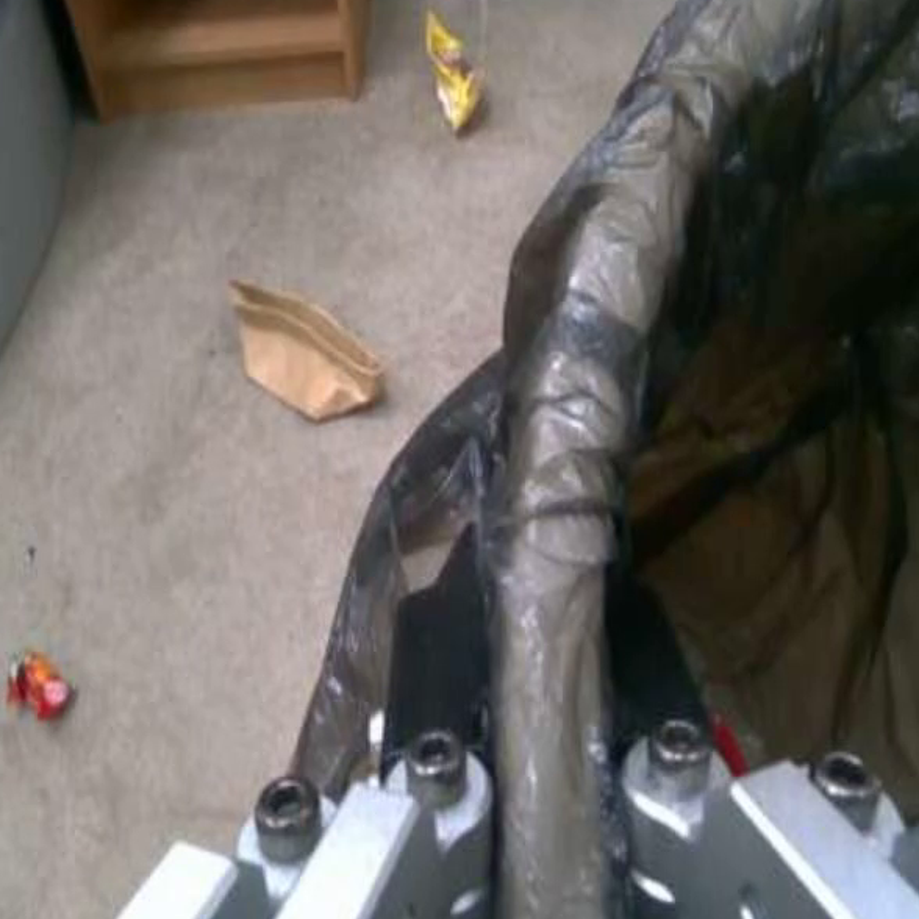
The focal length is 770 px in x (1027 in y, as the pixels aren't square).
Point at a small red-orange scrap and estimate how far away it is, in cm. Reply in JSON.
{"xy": [39, 683], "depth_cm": 64.5}
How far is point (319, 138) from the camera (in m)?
1.087
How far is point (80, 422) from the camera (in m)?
0.806
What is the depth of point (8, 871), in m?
0.580
